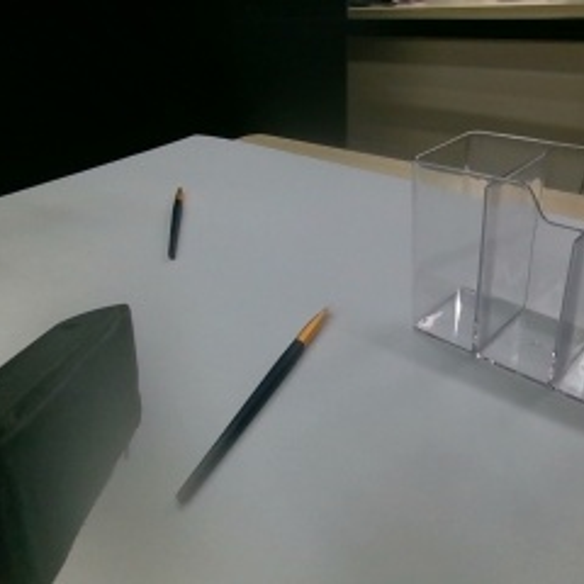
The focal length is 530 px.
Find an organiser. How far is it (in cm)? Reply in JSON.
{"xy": [568, 232], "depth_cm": 21.2}
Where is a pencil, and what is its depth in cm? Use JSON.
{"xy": [278, 371], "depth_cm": 27.3}
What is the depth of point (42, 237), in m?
0.458
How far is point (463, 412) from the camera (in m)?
0.246
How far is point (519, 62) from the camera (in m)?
1.441
